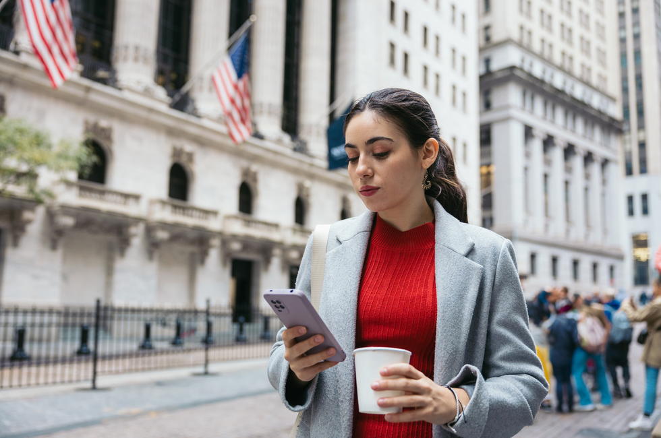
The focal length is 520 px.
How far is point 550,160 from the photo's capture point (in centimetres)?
5691

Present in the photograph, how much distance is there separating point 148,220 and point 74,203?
3.71 m

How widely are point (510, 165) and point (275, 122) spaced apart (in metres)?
29.9

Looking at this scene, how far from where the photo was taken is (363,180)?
1837mm

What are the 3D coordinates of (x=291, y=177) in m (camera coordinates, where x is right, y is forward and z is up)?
(-2.31, 30.64, 2.42)

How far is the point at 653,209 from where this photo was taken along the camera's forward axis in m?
68.8

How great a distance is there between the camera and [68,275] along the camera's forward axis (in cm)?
2045

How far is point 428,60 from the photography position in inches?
1635

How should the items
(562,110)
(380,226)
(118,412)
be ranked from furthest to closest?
(562,110) → (118,412) → (380,226)

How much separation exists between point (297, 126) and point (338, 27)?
8265 millimetres

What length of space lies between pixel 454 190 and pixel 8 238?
20151 mm

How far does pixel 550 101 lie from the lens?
56906mm

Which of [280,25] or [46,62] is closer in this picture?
[46,62]

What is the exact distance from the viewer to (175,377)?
1177cm

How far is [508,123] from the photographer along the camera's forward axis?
51.6m

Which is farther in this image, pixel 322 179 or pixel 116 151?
pixel 322 179

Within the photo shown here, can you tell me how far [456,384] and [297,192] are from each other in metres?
29.8

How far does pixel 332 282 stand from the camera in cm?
195

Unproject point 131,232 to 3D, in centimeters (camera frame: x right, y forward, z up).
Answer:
(-821, 2159, -54)

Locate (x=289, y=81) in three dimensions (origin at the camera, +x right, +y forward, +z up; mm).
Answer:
(-2651, 33500, 8771)

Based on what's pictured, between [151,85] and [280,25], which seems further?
[280,25]

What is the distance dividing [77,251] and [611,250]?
2417 inches

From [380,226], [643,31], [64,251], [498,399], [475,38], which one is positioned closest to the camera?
[498,399]
